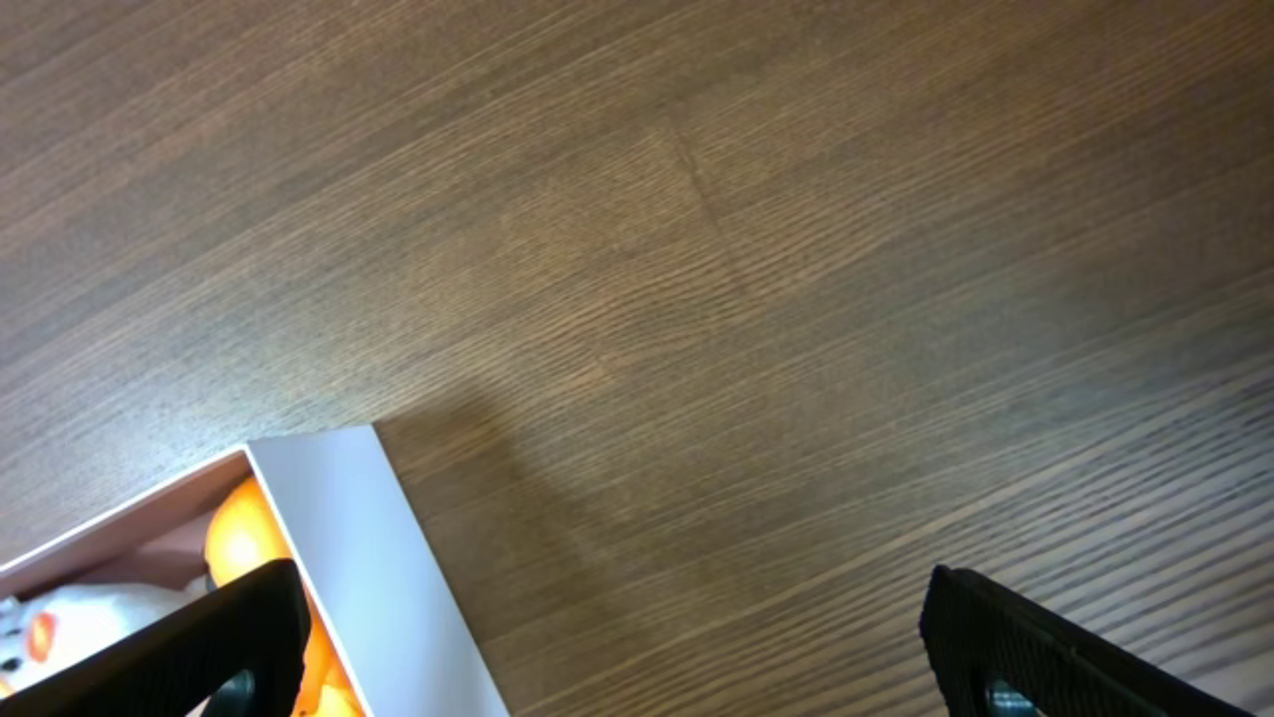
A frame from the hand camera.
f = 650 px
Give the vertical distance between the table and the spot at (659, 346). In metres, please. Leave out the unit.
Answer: 0.000
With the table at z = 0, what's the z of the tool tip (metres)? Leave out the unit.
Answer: 0.208
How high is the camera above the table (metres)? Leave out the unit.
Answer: 0.304
